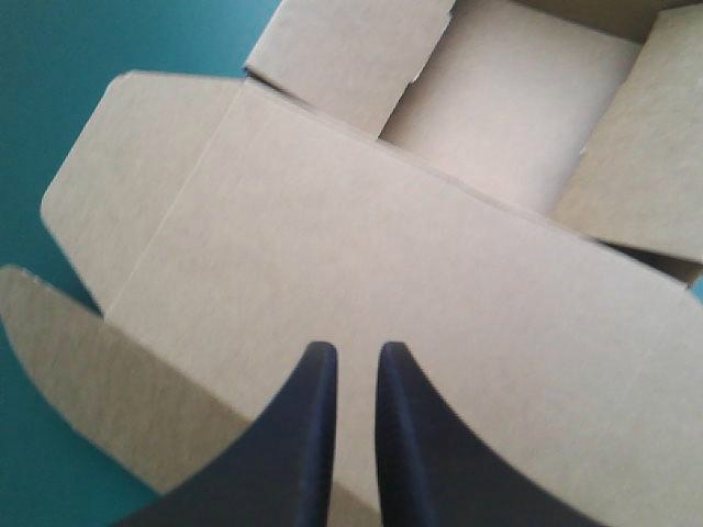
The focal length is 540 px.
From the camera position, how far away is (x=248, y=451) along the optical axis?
77 mm

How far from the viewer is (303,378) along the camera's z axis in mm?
99

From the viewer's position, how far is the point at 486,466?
0.074 m

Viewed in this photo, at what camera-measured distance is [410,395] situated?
0.094 m

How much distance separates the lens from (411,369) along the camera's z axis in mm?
104

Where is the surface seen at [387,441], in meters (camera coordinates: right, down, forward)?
(0.007, 0.036, 0.097)

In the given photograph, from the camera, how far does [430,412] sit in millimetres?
89

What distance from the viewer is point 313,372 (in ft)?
0.331

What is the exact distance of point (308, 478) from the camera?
70mm

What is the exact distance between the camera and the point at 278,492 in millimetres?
65
